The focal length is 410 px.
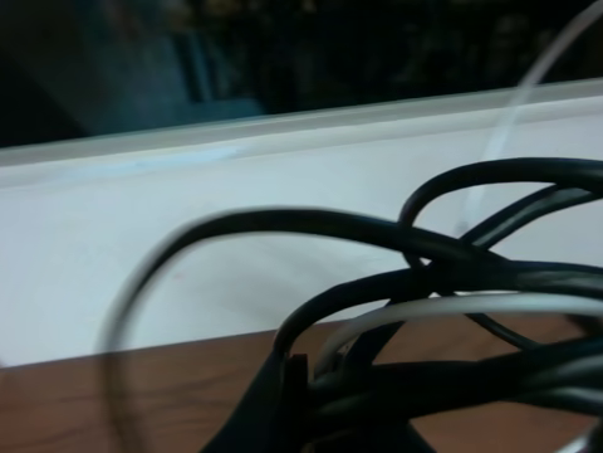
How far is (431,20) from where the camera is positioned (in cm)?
47.2

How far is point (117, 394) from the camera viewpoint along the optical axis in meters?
0.673

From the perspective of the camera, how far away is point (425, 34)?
0.483m

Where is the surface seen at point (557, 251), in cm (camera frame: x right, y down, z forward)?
(43.4, 4.2, 66.9)

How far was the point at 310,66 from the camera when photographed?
497 mm

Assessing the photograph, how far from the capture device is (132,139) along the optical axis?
0.510m

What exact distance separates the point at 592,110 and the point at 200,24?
49.3 centimetres

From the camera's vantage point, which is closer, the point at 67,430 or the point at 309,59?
the point at 309,59

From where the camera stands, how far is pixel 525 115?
496 mm

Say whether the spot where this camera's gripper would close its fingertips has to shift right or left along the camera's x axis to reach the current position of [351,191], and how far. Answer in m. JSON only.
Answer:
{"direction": "right", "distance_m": 0.064}

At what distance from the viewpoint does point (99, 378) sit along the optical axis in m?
0.698

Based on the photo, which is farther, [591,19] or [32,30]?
[591,19]

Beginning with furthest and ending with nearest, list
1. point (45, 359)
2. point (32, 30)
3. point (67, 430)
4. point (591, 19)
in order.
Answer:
point (45, 359), point (67, 430), point (591, 19), point (32, 30)

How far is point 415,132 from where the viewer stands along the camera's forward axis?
497 mm

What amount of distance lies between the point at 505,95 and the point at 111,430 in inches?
29.22

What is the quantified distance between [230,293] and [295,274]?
0.360 feet

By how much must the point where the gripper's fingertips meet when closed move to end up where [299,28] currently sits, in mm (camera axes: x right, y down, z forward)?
(-5, -262, 375)

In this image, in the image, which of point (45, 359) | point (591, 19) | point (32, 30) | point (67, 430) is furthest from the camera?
point (45, 359)

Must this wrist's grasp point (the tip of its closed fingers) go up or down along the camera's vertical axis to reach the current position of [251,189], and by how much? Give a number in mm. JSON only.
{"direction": "up", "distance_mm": 81}

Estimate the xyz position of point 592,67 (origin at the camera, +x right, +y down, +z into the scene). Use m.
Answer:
(0.388, -0.212, 0.522)

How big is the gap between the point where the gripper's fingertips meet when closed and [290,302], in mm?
600

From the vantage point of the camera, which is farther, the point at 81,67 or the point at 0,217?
the point at 0,217

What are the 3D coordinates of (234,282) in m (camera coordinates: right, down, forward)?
(-0.104, 0.087, 0.642)

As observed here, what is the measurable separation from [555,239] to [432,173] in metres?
0.284

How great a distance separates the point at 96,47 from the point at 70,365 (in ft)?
1.771

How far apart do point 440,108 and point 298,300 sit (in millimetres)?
372

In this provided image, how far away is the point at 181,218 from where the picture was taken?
548 millimetres
